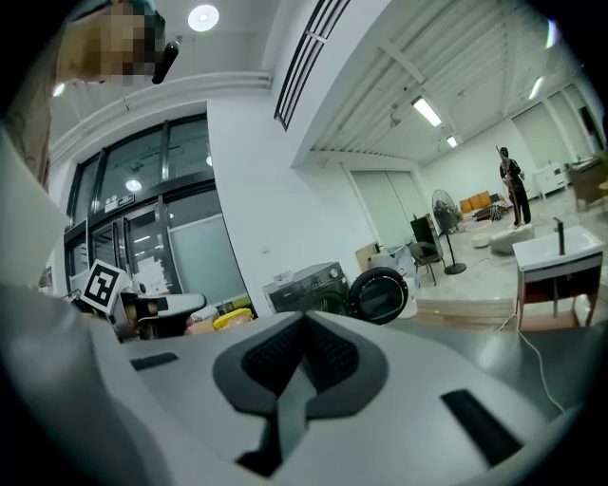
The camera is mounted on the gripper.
Input: What's the length of the vector from the spot at x=349, y=281 to the spot at x=219, y=231?
a) 2.1 m
b) 1.0 m
Output: a
Input: Which of the spot at x=331, y=306 and the spot at x=189, y=182 is the camera farther from?
a) the spot at x=189, y=182
b) the spot at x=331, y=306
Output: a
Input: From the spot at x=331, y=306, how far is the spot at x=432, y=277?
a) 1.5 m
b) 2.4 m
c) 0.9 m
Output: b
Input: Is the spot at x=349, y=281 in excess of 3 m from the lens?
a) No
b) Yes
Output: a
